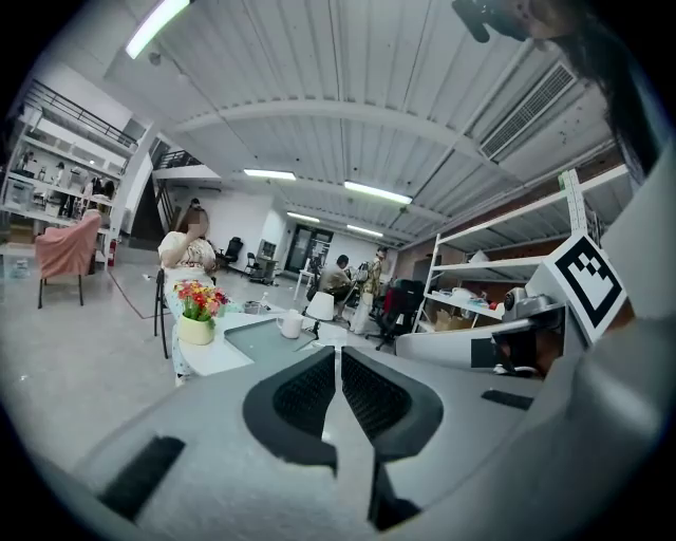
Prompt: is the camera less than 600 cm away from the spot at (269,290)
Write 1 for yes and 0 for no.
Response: 1

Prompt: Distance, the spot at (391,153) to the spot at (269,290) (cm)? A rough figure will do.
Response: The distance from the spot at (391,153) to the spot at (269,290) is 406 cm.

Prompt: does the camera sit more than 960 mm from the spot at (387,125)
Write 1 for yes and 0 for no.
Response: 1

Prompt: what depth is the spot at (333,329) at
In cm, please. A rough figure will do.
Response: From where the picture was taken, the spot at (333,329) is about 152 cm away.

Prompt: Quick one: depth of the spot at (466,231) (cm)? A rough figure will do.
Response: From where the picture was taken, the spot at (466,231) is about 164 cm away.

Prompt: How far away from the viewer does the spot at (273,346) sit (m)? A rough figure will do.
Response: The depth of the spot at (273,346) is 0.53 m.

